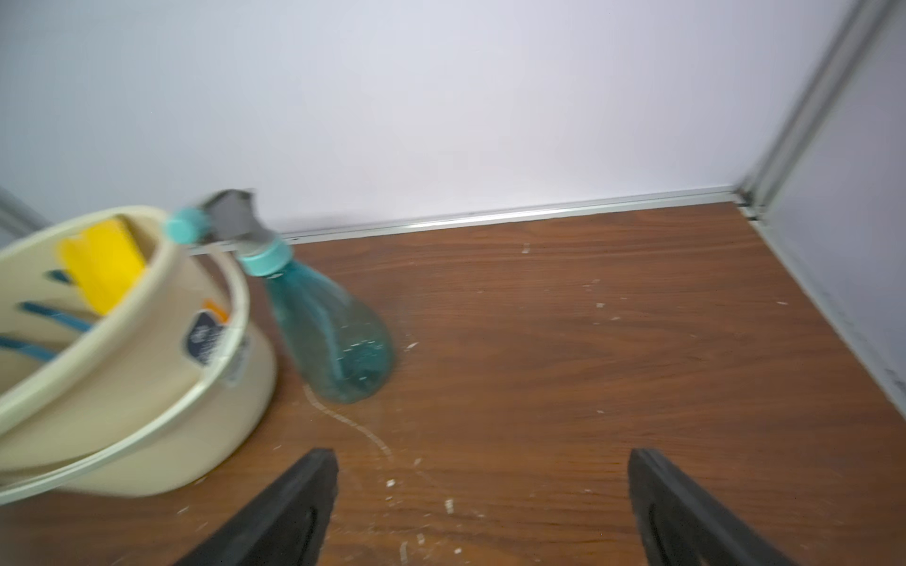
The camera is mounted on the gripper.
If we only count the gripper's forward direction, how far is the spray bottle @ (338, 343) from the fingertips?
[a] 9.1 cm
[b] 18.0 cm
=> b
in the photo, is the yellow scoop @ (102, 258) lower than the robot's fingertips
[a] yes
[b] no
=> b
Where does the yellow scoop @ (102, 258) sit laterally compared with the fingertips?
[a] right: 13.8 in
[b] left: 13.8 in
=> b
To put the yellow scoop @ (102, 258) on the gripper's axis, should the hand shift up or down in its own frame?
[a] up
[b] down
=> b
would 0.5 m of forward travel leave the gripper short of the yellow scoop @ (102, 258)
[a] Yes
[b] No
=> b
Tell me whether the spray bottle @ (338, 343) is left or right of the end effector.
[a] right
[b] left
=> b
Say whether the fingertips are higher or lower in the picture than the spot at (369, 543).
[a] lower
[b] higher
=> b
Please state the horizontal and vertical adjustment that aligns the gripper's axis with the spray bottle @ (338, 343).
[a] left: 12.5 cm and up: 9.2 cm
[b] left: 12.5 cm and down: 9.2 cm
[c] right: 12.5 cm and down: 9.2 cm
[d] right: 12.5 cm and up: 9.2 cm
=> b
